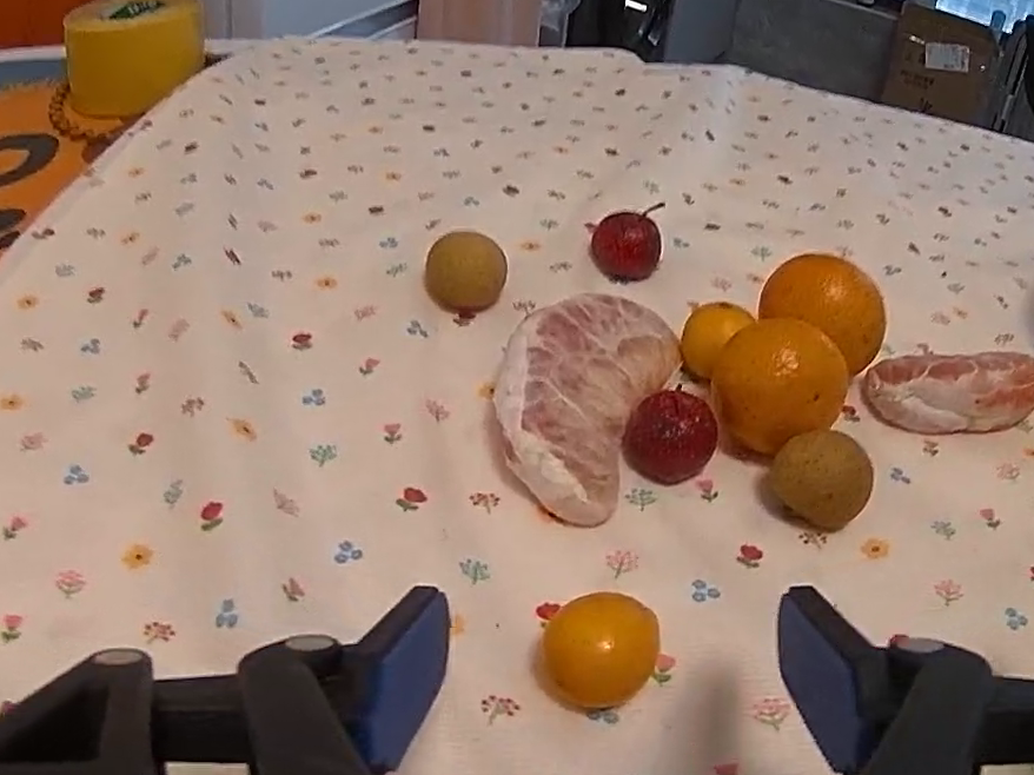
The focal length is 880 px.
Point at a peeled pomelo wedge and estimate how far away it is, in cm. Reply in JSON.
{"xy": [577, 397], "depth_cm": 24.0}
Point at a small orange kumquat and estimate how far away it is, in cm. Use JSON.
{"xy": [601, 650], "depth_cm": 17.6}
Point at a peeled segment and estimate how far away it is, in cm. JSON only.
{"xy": [954, 391], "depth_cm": 26.5}
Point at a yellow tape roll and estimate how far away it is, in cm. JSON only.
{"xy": [136, 50], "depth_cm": 37.4}
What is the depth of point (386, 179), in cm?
35.6
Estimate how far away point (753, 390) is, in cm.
23.9
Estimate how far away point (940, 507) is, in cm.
24.8
